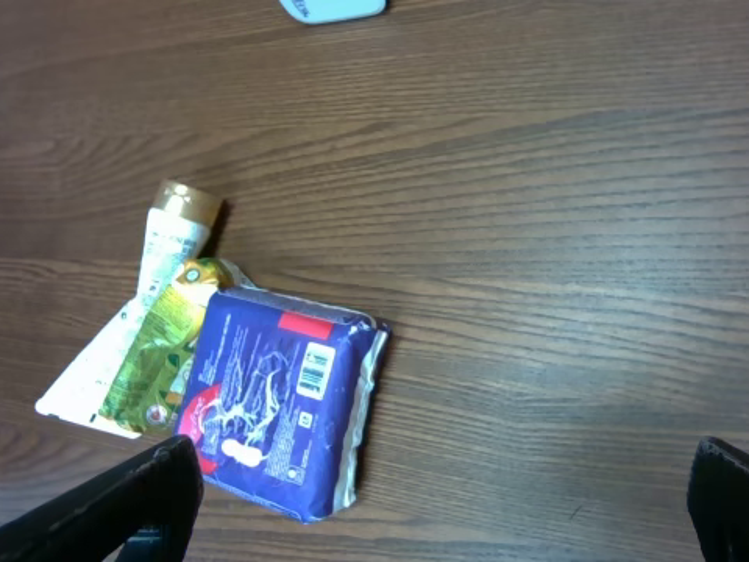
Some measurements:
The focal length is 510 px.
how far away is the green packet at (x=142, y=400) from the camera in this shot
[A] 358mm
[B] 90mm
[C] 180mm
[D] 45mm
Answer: A
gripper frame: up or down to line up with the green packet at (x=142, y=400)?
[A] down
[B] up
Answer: A
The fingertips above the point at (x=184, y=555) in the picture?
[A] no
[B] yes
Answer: B
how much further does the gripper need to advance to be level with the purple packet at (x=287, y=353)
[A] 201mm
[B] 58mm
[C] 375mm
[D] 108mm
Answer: A
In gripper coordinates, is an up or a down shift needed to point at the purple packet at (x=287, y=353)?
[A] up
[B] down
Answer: B
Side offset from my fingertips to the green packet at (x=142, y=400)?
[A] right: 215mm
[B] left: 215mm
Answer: B
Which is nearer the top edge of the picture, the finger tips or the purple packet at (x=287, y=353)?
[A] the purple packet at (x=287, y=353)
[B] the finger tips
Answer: A
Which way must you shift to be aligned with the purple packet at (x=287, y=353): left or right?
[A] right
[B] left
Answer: B
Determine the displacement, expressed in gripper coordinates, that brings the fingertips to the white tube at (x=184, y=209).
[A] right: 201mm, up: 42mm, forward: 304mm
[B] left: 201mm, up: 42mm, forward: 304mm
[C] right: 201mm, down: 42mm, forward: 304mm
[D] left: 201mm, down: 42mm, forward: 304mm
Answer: D
